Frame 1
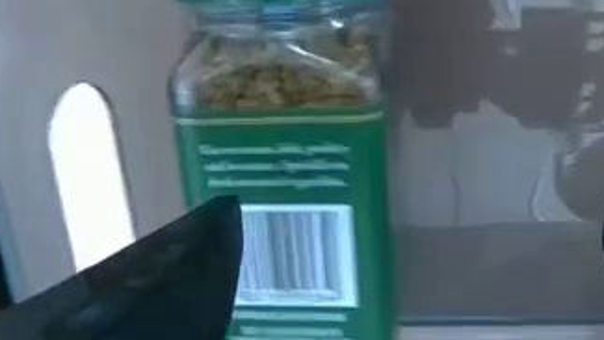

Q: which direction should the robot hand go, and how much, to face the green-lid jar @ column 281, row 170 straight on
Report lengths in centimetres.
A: 2.8 to the left, then 0.6 up
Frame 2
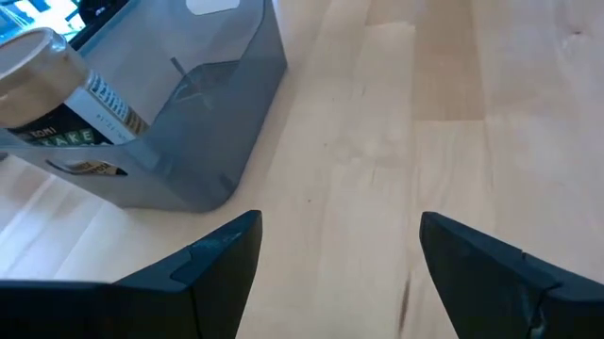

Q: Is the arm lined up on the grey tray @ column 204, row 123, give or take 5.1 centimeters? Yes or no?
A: No.
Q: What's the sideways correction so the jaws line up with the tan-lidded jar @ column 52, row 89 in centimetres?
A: 14.5 to the left
